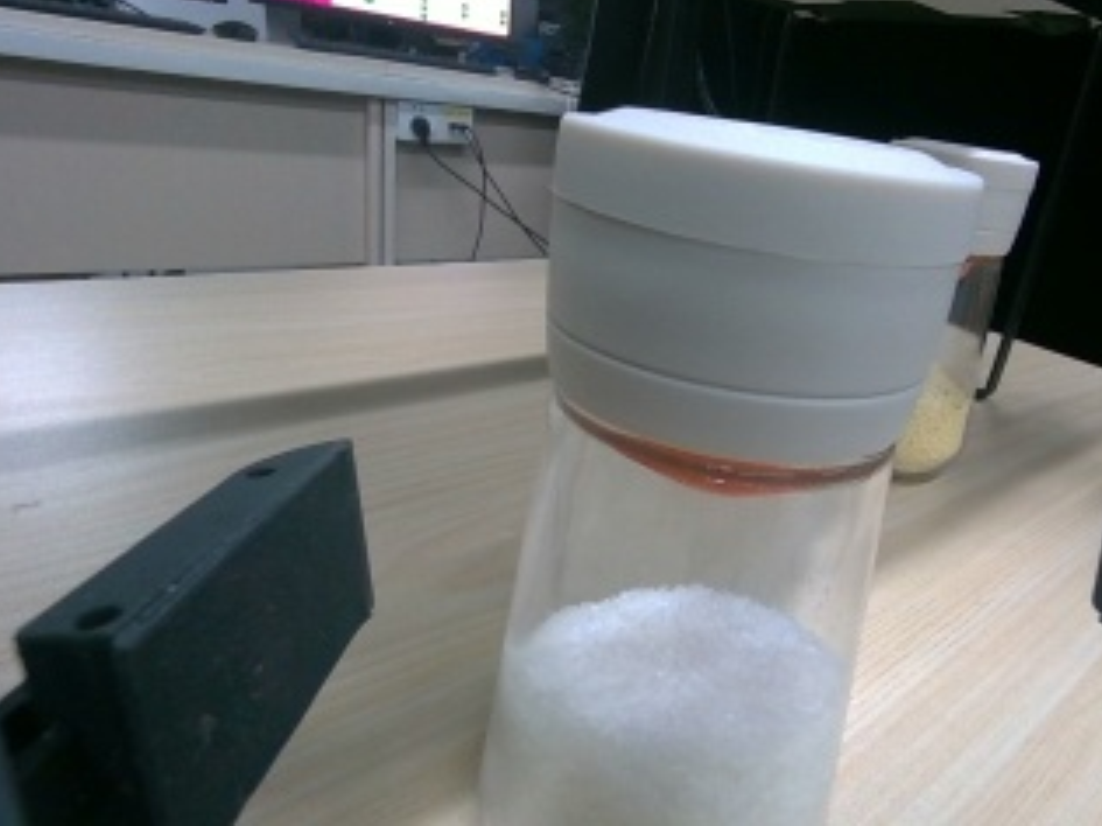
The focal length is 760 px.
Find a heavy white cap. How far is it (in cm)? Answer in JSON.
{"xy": [757, 243], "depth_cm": 10.4}
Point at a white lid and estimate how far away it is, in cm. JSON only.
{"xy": [1009, 173], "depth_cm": 35.1}
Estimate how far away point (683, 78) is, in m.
1.49
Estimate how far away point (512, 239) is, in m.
1.84
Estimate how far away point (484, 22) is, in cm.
189.5
